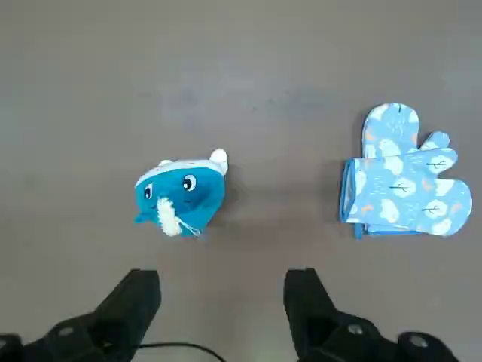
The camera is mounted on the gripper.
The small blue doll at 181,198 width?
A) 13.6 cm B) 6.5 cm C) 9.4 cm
A) 13.6 cm
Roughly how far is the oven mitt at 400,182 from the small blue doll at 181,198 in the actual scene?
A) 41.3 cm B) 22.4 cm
A) 41.3 cm
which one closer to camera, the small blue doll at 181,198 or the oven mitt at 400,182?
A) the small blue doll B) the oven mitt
A) the small blue doll
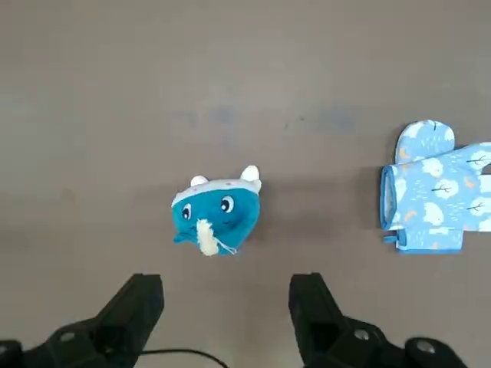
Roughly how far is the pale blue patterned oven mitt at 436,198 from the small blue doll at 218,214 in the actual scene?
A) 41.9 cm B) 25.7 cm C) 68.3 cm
A) 41.9 cm
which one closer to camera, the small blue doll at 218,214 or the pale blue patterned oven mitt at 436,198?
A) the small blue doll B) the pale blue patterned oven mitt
A) the small blue doll
